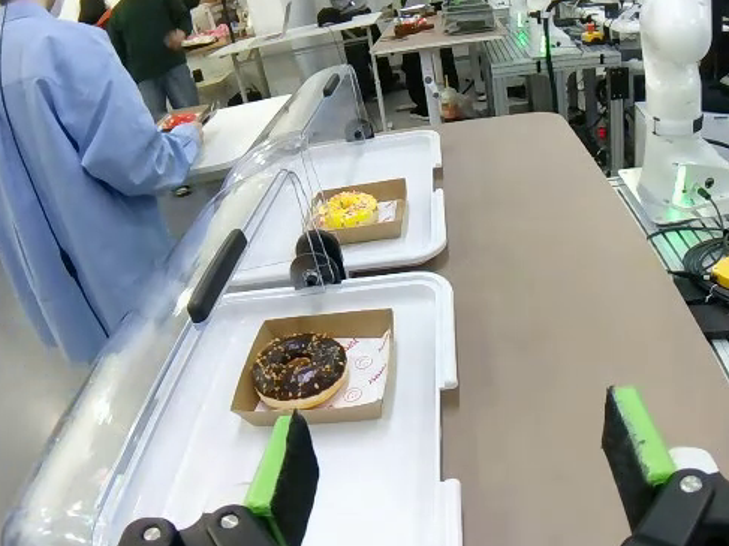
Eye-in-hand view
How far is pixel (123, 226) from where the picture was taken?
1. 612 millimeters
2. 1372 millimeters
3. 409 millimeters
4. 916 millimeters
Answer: 4
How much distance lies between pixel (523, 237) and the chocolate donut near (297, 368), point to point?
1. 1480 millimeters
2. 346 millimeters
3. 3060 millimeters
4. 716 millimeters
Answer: 2
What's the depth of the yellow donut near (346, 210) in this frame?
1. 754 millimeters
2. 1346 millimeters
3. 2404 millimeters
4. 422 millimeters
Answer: 1
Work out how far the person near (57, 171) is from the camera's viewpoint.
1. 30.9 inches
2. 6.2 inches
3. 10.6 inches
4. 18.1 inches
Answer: 1
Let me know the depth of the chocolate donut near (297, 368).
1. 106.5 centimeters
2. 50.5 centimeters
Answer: 2
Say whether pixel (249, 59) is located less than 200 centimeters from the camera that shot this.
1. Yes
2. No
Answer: 2
